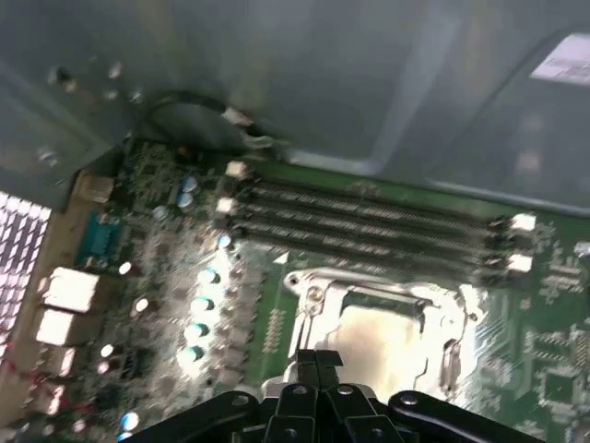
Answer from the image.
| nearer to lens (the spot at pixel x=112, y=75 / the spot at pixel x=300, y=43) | the spot at pixel x=300, y=43 |
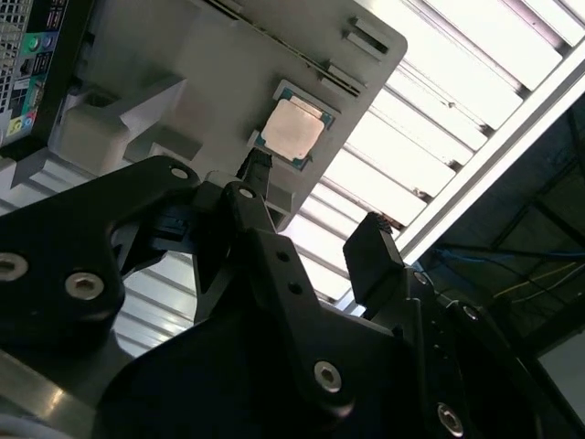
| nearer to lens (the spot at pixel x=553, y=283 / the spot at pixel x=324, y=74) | the spot at pixel x=324, y=74 |
